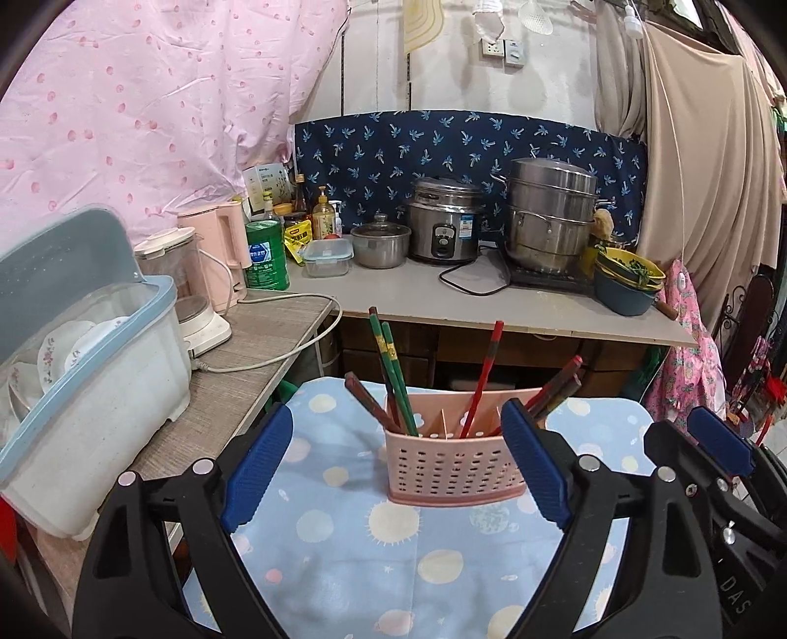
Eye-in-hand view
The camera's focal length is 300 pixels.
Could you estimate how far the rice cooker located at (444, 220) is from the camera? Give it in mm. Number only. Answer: 860
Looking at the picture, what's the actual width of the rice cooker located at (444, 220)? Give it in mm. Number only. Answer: 220
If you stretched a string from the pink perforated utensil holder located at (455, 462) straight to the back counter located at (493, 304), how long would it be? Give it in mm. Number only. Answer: 517
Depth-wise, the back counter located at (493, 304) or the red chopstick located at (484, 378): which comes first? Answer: red chopstick
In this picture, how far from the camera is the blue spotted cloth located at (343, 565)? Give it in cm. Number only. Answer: 25.6
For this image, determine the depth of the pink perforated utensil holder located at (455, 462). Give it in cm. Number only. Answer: 28.3
